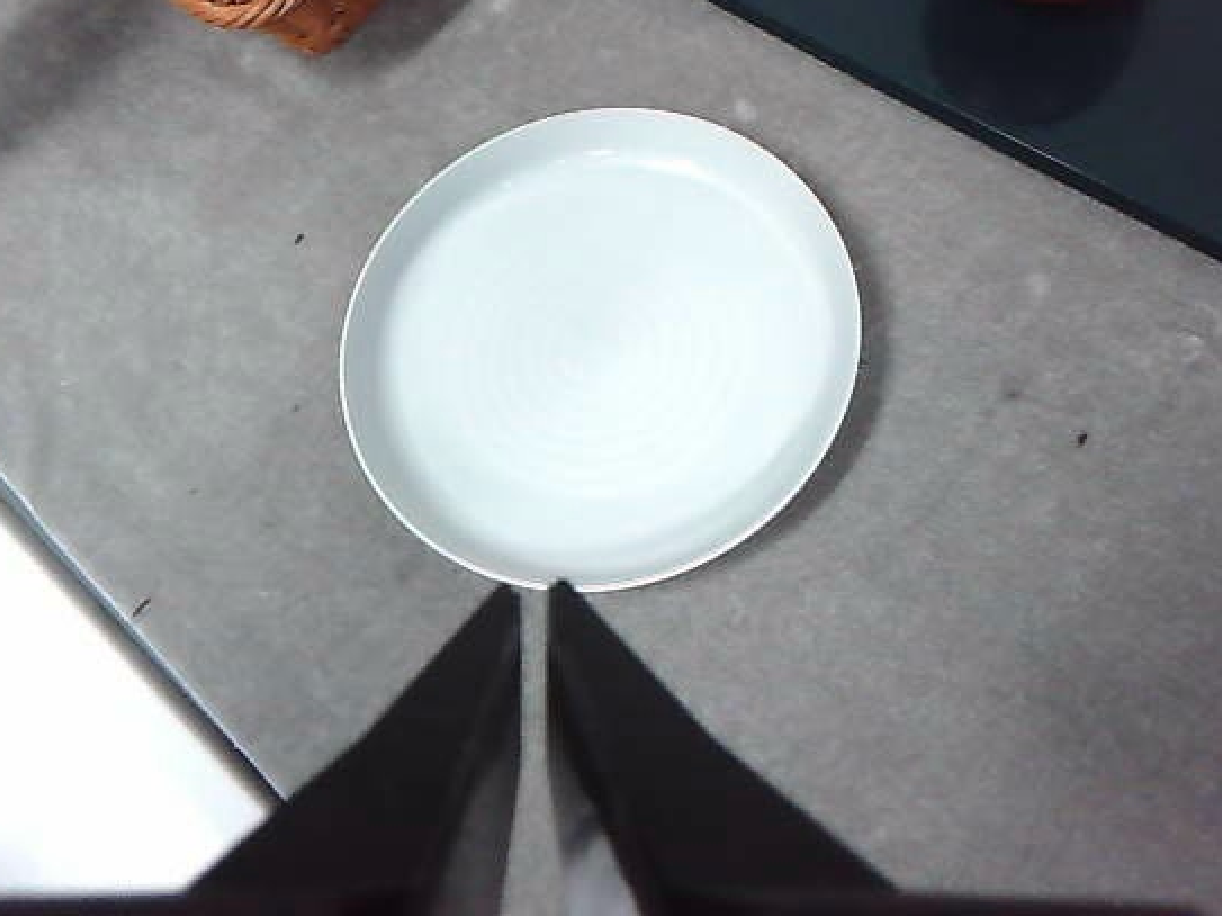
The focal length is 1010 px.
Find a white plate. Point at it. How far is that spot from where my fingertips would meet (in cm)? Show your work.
Where the fingertips would meet: pixel (536, 616), depth ≈ 12.3 cm
White plate: pixel (604, 331), depth ≈ 37.1 cm
Ahead = object depth - fingertip depth = 37.1 - 12.3 = 24.8 cm
Right of the fingertips ≈ 2.7 cm
Down from the fingertips ≈ -4.5 cm
Distance = √(ahead² + right² + down²) = √(24.8² + 2.7² + (-4.5)²) = 25.3 cm
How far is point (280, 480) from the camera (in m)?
0.38
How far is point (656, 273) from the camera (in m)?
0.37
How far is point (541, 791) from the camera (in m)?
0.32
